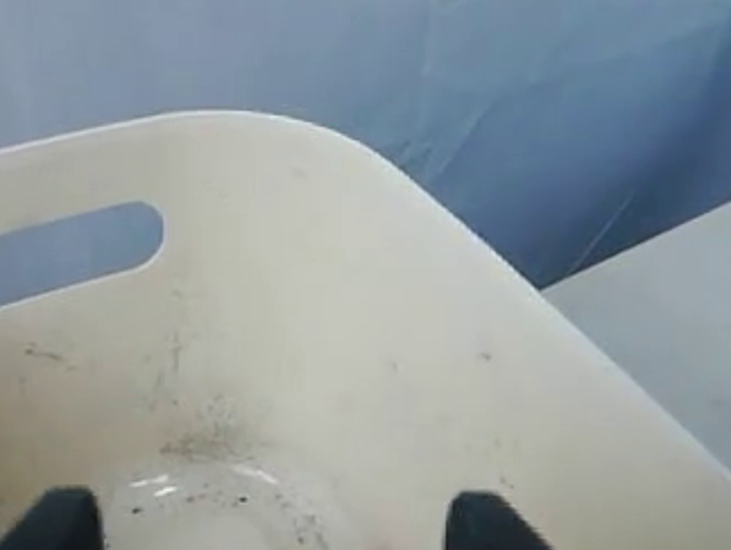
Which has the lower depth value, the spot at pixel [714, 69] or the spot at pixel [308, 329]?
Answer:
The spot at pixel [308, 329]
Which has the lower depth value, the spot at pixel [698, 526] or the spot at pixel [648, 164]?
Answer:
The spot at pixel [698, 526]
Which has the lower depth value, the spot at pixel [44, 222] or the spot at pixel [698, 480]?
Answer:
The spot at pixel [698, 480]
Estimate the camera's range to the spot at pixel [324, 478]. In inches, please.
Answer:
15.2 in
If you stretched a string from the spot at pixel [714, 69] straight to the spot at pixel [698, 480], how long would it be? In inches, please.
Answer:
18.7 in
